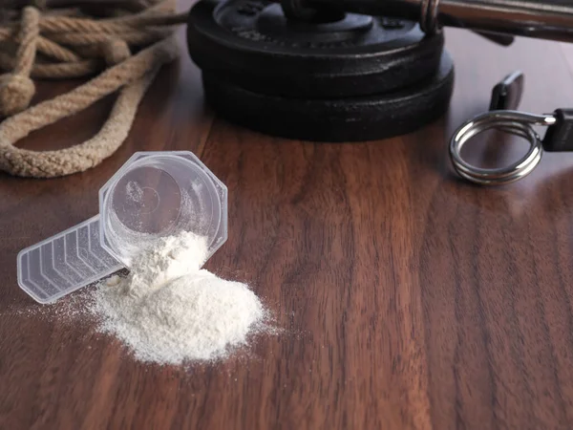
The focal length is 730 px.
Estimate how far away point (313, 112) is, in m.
0.592
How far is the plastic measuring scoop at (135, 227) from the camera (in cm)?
45.5
